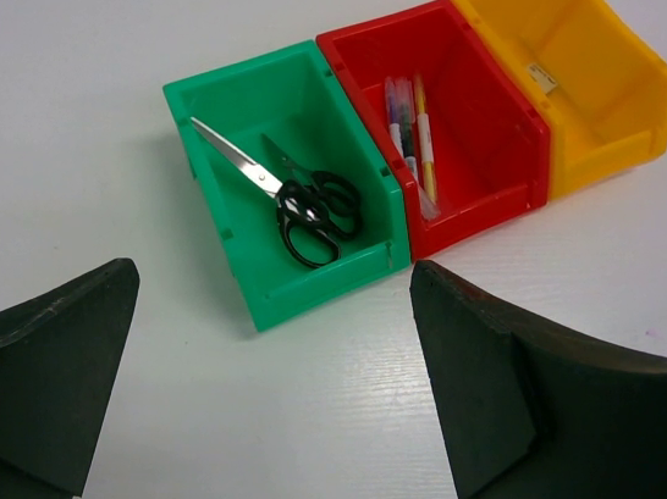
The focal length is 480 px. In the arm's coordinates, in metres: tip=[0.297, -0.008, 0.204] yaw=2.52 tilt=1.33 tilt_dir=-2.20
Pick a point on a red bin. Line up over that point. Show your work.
Red bin: at (501, 149)
Going straight down, the gripper lands at: (275, 364)
Offset right in the image ≈ 0.169 m
Offset up in the image ≈ 0.151 m
Image right, in the arm's axes = (cos(yaw), sin(yaw)) = (cos(2.52), sin(2.52)) = (-0.813, 0.582)
Image up, in the arm's axes = (-sin(yaw), cos(yaw)) = (-0.582, -0.813)
Move = offset right × image right + offset up × image up = 0.169 × (-0.813, 0.582) + 0.151 × (-0.582, -0.813) = (-0.225, -0.024) m
New position = tip + move = (0.297, -0.008) + (-0.225, -0.024) = (0.072, -0.032) m
Distance to move = √((-0.225)² + (-0.024)²) = 0.226 m
Lined up already (within 0.02 m)? 0.226 ≥ 0.02, so no
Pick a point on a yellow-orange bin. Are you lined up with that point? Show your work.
Yellow-orange bin: at (599, 100)
Going straight down, the gripper lands at: (275, 364)
Offset right in the image ≈ 0.268 m
Offset up in the image ≈ 0.207 m
Image right, in the arm's axes = (cos(yaw), sin(yaw)) = (cos(2.52), sin(2.52)) = (-0.813, 0.582)
Image up, in the arm's axes = (-sin(yaw), cos(yaw)) = (-0.582, -0.813)
Move = offset right × image right + offset up × image up = 0.268 × (-0.813, 0.582) + 0.207 × (-0.582, -0.813) = (-0.338, -0.012) m
New position = tip + move = (0.297, -0.008) + (-0.338, -0.012) = (-0.041, -0.020) m
Distance to move = √((-0.338)² + (-0.012)²) = 0.338 m
Lined up (within 0.02 m)? 0.338 ≥ 0.02, so no
